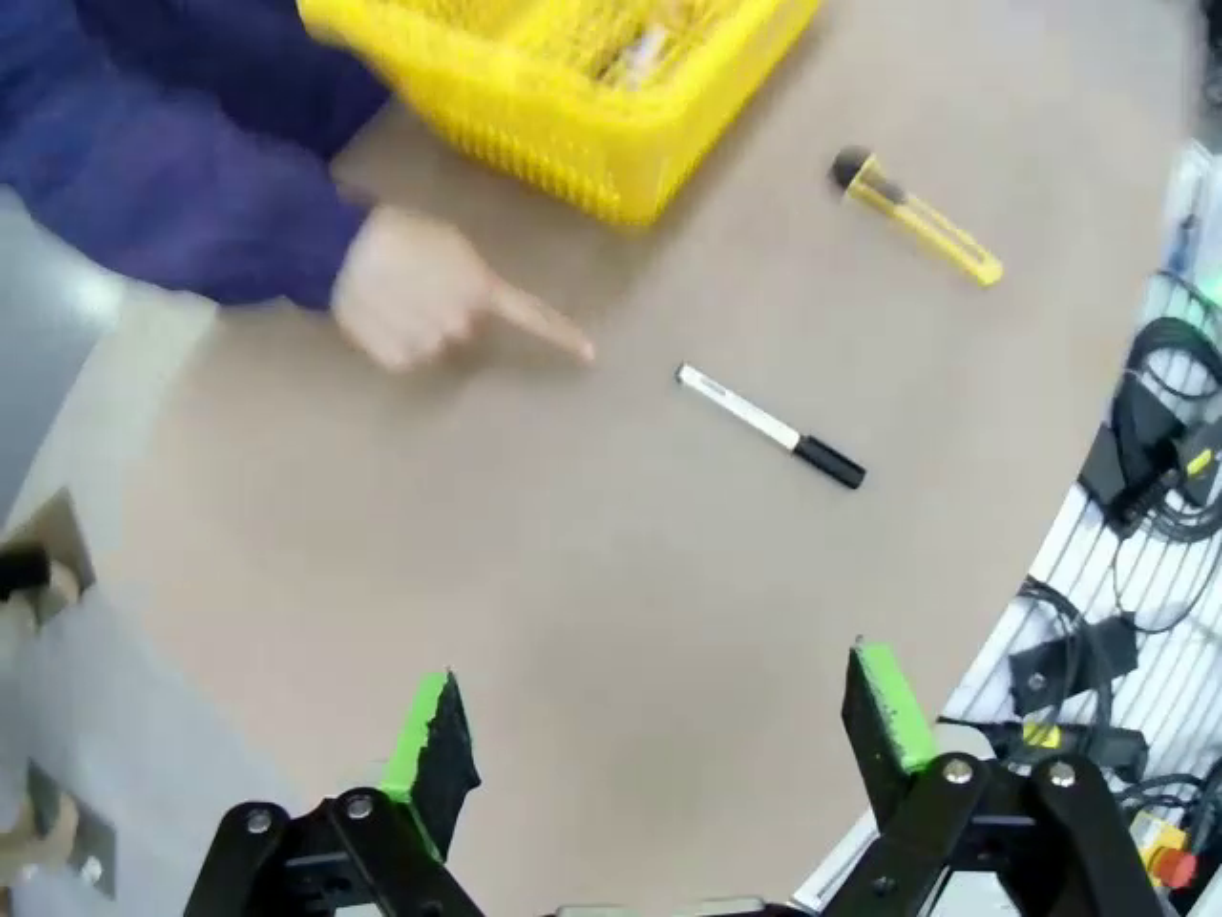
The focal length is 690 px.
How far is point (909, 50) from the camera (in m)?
0.468
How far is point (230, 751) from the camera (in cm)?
110.0
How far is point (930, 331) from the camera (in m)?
0.435
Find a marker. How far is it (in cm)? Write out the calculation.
Position in the image: (816, 453)
Opposite edges: (678, 369), (862, 481)
Apparent size = sqrt((862 - 678)**2 + (481 - 369)**2) = 215 px
Real size ~ 13.8 cm
Depth = focal length * real size / apparent size = 690 * 13.8 / 215 = 44.3 cm
